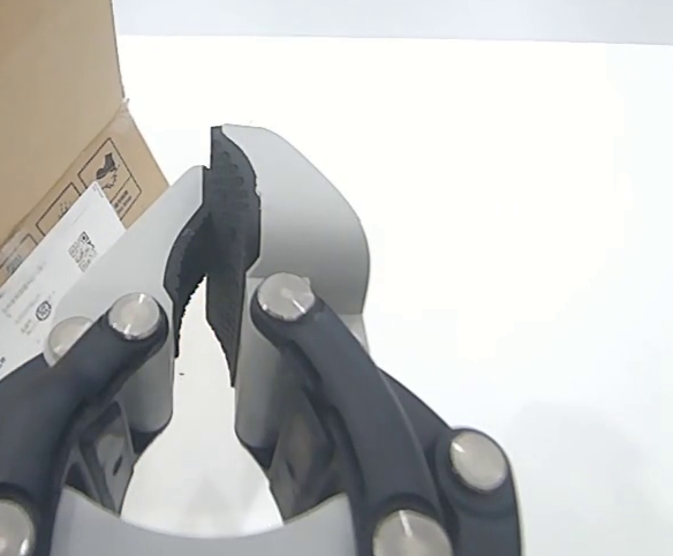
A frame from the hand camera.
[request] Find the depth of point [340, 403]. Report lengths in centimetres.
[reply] 7.7 centimetres
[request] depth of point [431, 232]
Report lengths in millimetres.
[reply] 413 millimetres
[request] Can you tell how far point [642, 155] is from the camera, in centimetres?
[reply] 41.8 centimetres
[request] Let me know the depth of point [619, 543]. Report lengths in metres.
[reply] 0.296 metres
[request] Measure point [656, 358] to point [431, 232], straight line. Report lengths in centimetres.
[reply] 14.7 centimetres
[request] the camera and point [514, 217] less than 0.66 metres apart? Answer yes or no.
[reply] Yes
